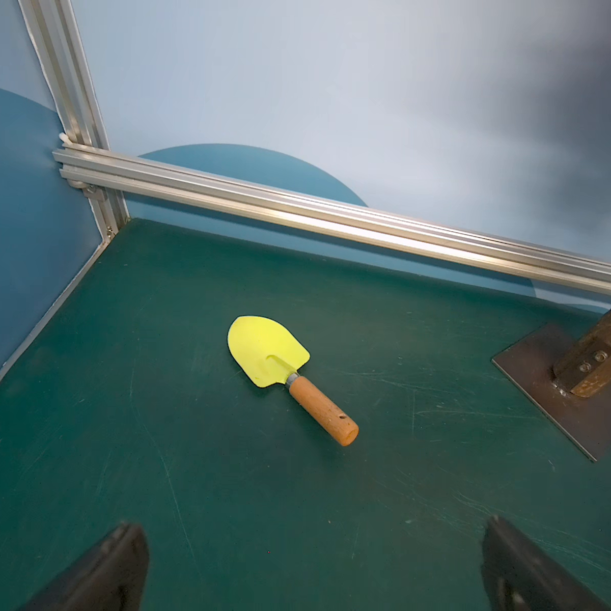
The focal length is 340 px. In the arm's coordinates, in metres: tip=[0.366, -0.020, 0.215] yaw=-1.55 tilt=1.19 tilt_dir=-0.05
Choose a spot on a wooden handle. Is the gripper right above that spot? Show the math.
Wooden handle: at (337, 423)
Spot straight below the gripper: (269, 600)
Offset right in the picture ≈ 0.049 m
Offset up in the picture ≈ 0.117 m
Picture right, in the arm's axes = (cos(yaw), sin(yaw)) = (cos(-1.55), sin(-1.55)) = (0.021, -1.000)
Picture up, in the arm's axes = (-sin(yaw), cos(yaw)) = (1.000, 0.021)
Move = offset right · picture right + offset up · picture up = 0.049 · (0.021, -1.000) + 0.117 · (1.000, 0.021) = (0.118, -0.047) m
Target = tip + move = (0.366, -0.020) + (0.118, -0.047) = (0.484, -0.067) m
Length of the move = √(0.118² + (-0.047)²) = 0.127 m
Lined up (within 0.02 m)? 0.127 ≥ 0.02, so no
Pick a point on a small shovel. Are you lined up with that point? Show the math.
Small shovel: at (270, 355)
Spot straight below the gripper: (269, 600)
Offset right in the picture ≈ -0.015 m
Offset up in the picture ≈ 0.201 m
Picture right, in the arm's axes = (cos(yaw), sin(yaw)) = (cos(-1.55), sin(-1.55)) = (0.021, -1.000)
Picture up, in the arm's axes = (-sin(yaw), cos(yaw)) = (1.000, 0.021)
Move = offset right · picture right + offset up · picture up = -0.015 · (0.021, -1.000) + 0.201 · (1.000, 0.021) = (0.201, 0.019) m
Target = tip + move = (0.366, -0.020) + (0.201, 0.019) = (0.567, -0.001) m
Length of the move = √(0.201² + 0.019²) = 0.202 m
Lined up (within 0.02 m)? 0.202 ≥ 0.02, so no
